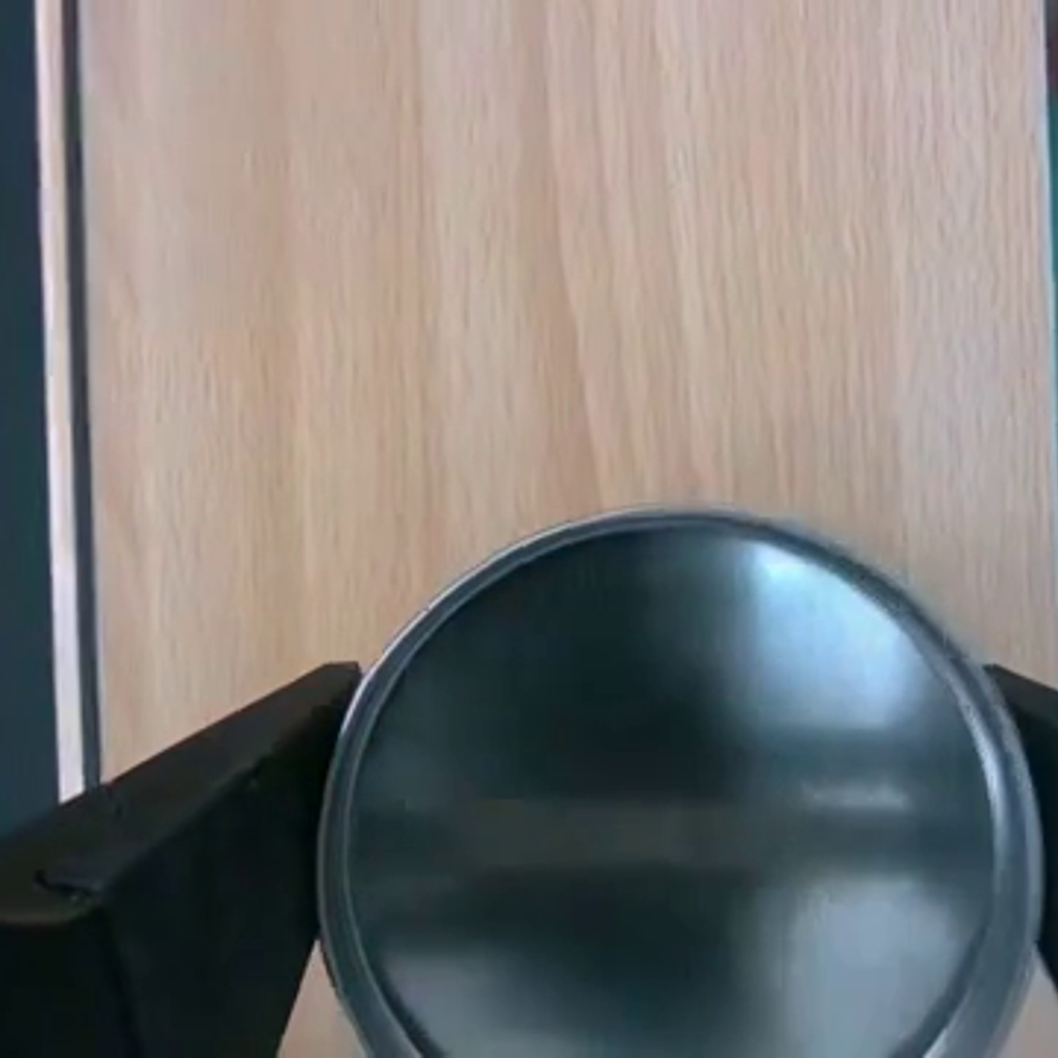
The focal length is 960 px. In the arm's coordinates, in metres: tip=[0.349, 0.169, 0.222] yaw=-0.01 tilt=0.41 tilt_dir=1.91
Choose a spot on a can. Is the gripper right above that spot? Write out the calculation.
Can: pixel (680, 789)
Where the gripper would land: (666, 704)
Offset right in the image ≈ 0.002 m
Offset up in the image ≈ -0.006 m
Image right, in the arm's axes = (cos(yaw), sin(yaw)) = (cos(-0.01), sin(-0.01)) = (1.000, -0.010)
Image up, in the arm's axes = (-sin(yaw), cos(yaw)) = (0.010, 1.000)
Move = offset right * image right + offset up * image up = 0.002 * (1.000, -0.010) + (-0.006) * (0.010, 1.000) = (0.002, -0.006) m
Target = tip + move = (0.349, 0.169) + (0.002, -0.006) = (0.351, 0.163) m
Distance to move = sqrt(0.002^2 + (-0.006)^2) = 0.006 m
Lined up (within 0.02 m)? 0.006 < 0.02, so yes
